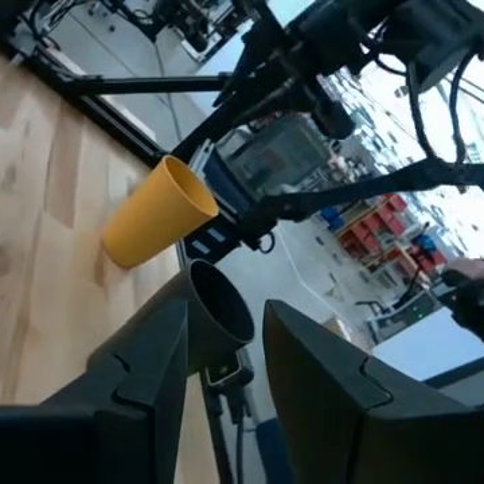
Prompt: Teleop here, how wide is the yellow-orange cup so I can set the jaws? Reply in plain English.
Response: Looks like 7.6 centimeters.

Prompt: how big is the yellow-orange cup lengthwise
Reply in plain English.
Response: Roughly 13.7 centimeters at its longest.

